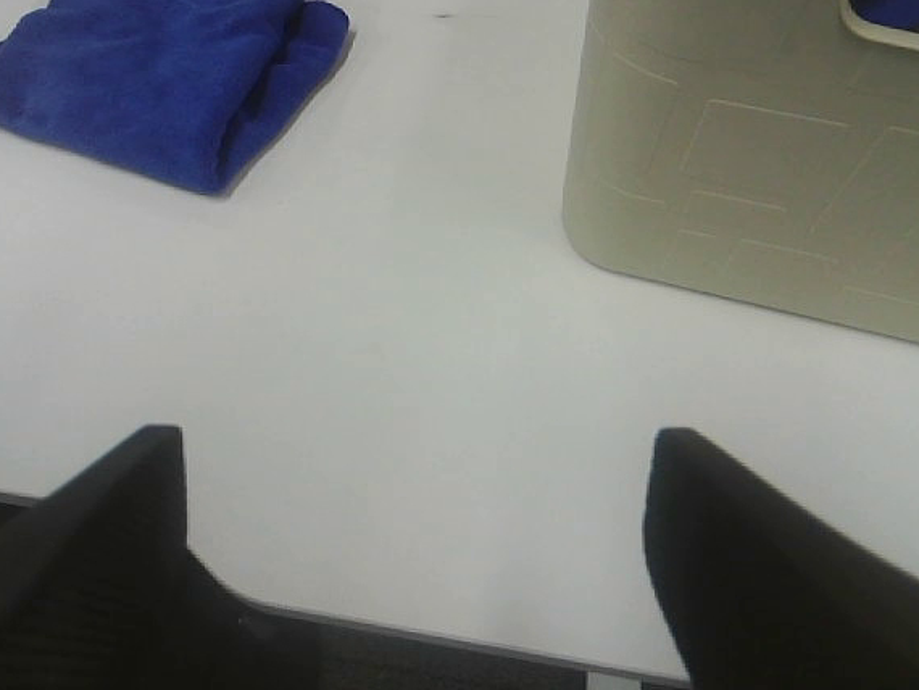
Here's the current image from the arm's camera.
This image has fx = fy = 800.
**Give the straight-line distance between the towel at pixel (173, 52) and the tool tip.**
about 0.385 meters

